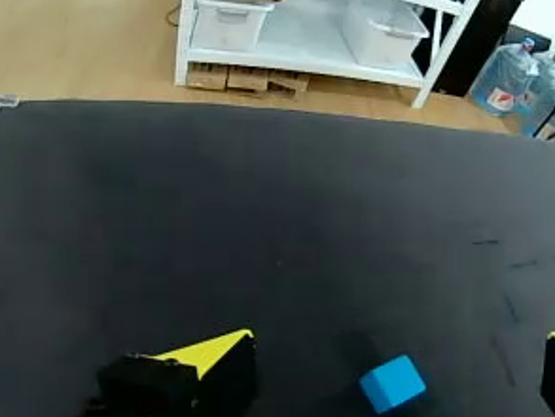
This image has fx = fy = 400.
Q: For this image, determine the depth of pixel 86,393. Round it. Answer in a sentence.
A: The estimated depth of pixel 86,393 from the camera is 9in.
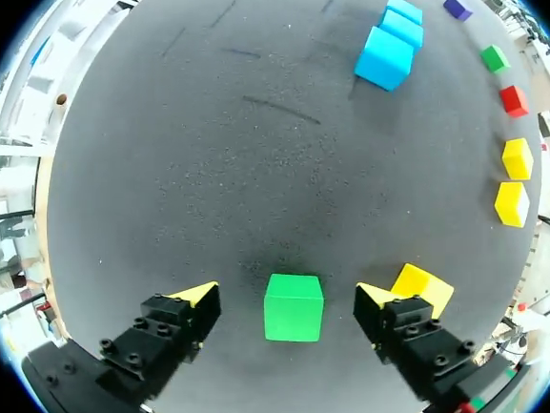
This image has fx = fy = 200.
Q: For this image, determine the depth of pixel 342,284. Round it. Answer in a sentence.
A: The estimated depth of pixel 342,284 from the camera is 5in.
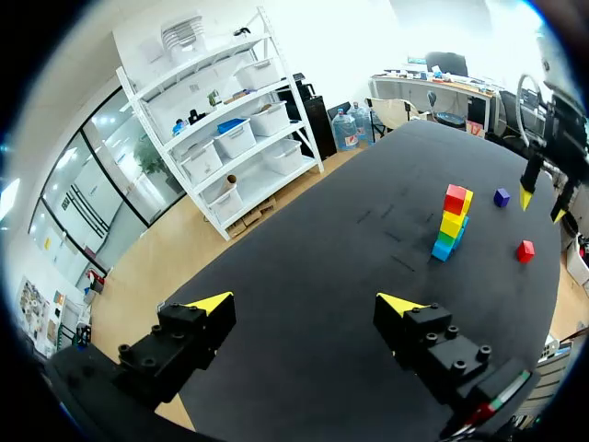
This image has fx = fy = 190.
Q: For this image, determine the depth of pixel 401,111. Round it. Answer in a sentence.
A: The estimated depth of pixel 401,111 from the camera is 49in.
